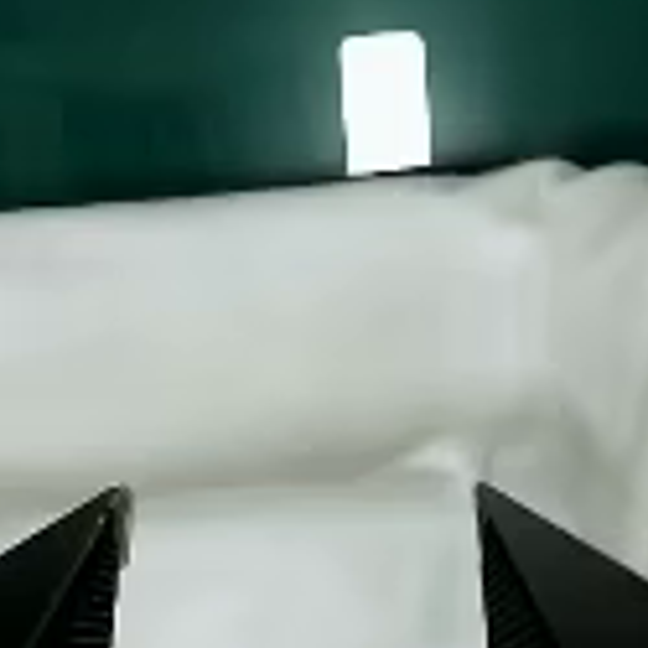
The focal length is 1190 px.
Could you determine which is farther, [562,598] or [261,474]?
[261,474]

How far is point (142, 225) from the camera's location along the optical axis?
0.899 feet

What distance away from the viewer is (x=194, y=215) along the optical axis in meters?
0.269

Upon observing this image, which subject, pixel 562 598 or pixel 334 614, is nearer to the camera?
pixel 562 598

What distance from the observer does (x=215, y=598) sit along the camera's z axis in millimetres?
290

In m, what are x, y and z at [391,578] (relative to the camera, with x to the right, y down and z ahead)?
(0.015, 0.058, 0.271)

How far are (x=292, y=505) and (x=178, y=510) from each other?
0.103ft

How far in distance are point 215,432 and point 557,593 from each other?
0.158 meters

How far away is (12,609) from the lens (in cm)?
12.4

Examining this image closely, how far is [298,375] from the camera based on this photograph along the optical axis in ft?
0.884

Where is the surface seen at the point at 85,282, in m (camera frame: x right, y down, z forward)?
(-0.057, -0.010, 0.282)

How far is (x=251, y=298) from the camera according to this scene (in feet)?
0.880

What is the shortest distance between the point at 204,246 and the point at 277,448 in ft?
0.164

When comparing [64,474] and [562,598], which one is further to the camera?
[64,474]

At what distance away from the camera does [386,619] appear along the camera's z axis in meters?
0.274

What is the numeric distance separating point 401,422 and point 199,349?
5.0 centimetres

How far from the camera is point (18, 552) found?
0.140 meters

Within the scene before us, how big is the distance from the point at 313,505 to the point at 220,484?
0.97 inches

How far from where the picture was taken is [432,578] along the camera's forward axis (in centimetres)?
26.7

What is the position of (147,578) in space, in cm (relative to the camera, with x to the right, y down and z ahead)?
(-4.4, 6.4, 29.6)
